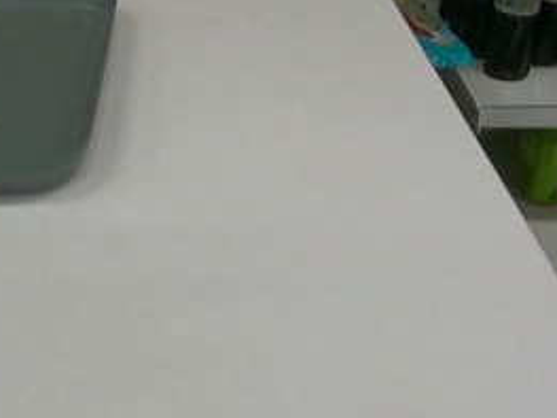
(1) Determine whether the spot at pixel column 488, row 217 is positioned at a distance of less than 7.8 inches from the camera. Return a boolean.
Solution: false
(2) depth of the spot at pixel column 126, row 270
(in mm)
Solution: about 380 millimeters
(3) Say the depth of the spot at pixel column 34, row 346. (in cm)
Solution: about 33.8 centimeters
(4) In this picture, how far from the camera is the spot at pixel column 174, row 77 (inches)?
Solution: about 21.0 inches
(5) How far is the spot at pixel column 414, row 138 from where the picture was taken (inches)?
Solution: about 19.1 inches
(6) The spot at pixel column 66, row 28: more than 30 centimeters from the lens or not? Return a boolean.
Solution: true
